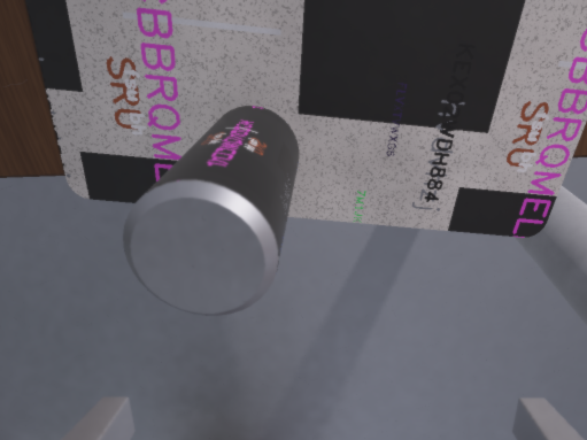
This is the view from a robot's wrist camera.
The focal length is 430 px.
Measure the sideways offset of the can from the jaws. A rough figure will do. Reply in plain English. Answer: Maybe 3 cm left.
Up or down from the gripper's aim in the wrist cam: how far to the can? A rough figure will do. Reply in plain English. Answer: Should be 4 cm up.
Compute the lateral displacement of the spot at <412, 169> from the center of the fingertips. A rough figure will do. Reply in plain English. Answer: Estimate: 5 cm right.
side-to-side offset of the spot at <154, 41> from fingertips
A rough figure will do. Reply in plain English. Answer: Probably 9 cm left.
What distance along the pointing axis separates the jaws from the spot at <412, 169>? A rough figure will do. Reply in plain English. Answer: The spot at <412, 169>: 18 cm.
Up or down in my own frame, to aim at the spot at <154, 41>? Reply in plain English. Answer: Shift up.
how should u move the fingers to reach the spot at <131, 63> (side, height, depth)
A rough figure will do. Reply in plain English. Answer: 11 cm left, 10 cm up and 17 cm forward in the hand's frame.
